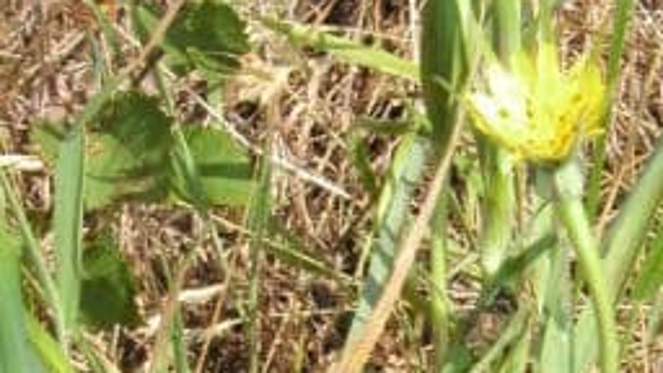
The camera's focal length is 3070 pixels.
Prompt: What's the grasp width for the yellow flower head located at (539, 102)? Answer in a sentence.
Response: The true width of the yellow flower head located at (539, 102) is 41 mm.

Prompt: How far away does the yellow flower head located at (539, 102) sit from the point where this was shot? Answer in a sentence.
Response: The depth at the yellow flower head located at (539, 102) is 924 mm.

